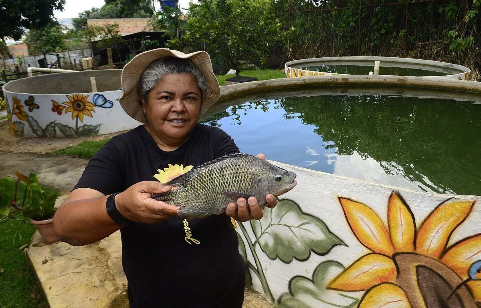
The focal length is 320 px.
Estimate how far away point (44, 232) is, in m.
3.459
